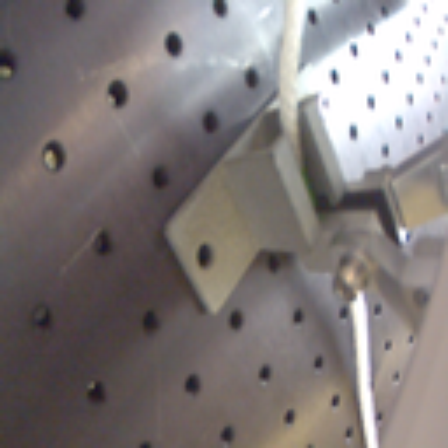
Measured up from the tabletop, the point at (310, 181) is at 0.7 inches.
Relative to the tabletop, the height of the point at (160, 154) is 0.0 inches.
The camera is 4.2 inches above the tabletop.
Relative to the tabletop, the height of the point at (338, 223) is 1.3 inches.
